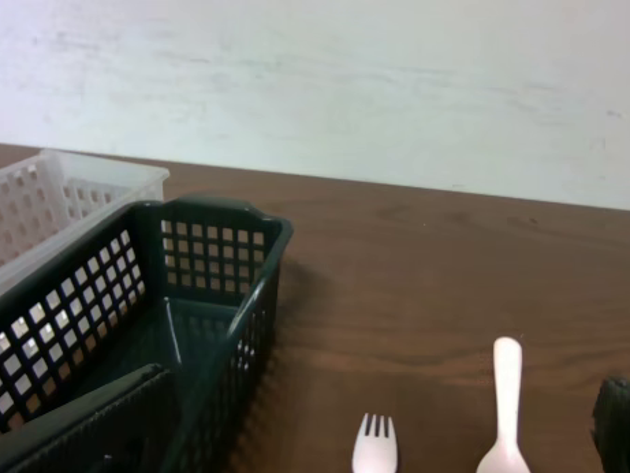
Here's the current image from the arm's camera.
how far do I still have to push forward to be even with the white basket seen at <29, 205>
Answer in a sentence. The white basket seen at <29, 205> lies ahead of the gripper tips, along the gripper axis, by 27.1 centimetres.
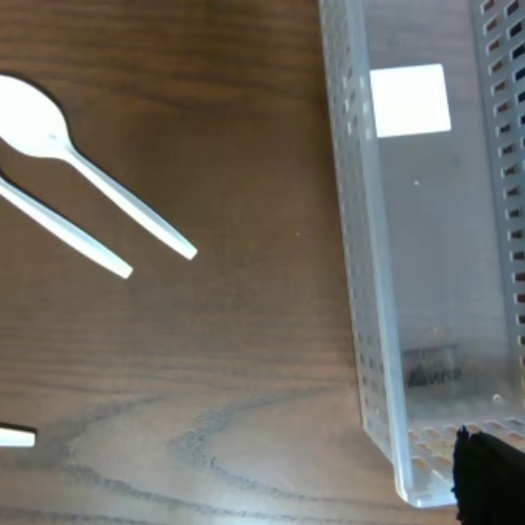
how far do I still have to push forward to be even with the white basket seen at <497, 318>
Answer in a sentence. The white basket seen at <497, 318> lies ahead of the gripper tips, along the gripper axis, by 21.6 centimetres.
